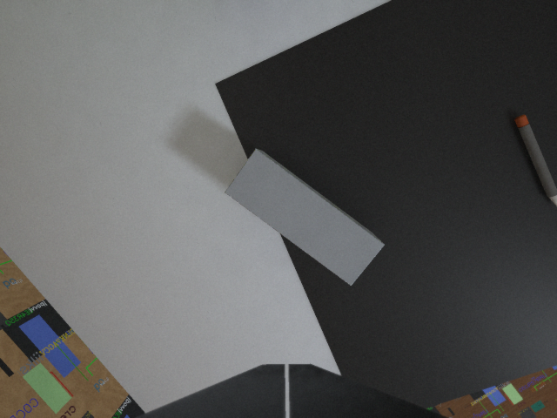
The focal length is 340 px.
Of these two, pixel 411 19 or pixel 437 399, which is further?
pixel 437 399

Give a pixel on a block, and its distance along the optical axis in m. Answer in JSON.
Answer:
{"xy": [304, 216], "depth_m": 0.317}

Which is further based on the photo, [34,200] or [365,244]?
[34,200]

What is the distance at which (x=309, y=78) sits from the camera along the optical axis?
1.171ft

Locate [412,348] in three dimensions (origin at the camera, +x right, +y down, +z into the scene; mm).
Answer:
(156, 162, 390)

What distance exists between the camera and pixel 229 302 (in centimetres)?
39.7

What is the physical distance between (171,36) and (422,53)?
0.873 ft

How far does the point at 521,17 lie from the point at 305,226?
303 millimetres

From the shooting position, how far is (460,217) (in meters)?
0.37

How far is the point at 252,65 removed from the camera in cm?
36.0

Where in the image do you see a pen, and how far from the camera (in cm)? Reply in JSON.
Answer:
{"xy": [537, 158], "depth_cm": 34.4}

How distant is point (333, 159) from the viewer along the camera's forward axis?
1.203ft

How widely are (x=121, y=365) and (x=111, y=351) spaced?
2.1 cm

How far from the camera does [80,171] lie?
1.271ft

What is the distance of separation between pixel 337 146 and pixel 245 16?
16.7 cm

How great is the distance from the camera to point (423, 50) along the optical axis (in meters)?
0.35

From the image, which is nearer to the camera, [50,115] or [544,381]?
[50,115]

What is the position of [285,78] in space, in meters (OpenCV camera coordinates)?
(0.008, -0.139, 0.358)

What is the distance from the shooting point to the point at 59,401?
34.8 centimetres
